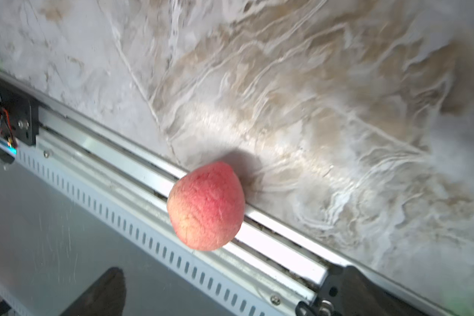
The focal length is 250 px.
Which is closest to the gripper fingers — the lone peach at x=207, y=207 or the metal rail at x=279, y=252?
Answer: The lone peach
